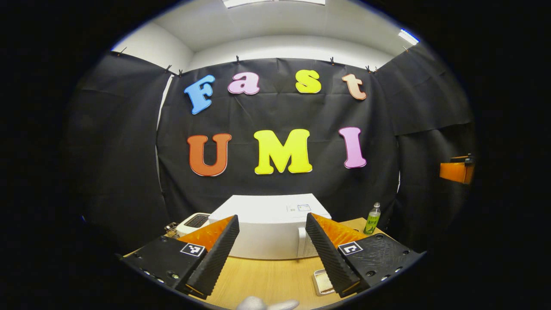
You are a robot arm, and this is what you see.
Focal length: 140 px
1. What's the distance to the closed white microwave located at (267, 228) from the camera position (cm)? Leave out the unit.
34.0
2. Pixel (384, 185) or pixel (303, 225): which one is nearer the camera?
pixel (303, 225)
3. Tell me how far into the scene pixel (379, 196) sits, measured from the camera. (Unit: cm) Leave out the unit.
68.3
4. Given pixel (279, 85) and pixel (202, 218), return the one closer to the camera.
pixel (202, 218)
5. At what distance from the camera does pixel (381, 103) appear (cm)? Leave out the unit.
73.0
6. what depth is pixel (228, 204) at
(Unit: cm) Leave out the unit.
46.9
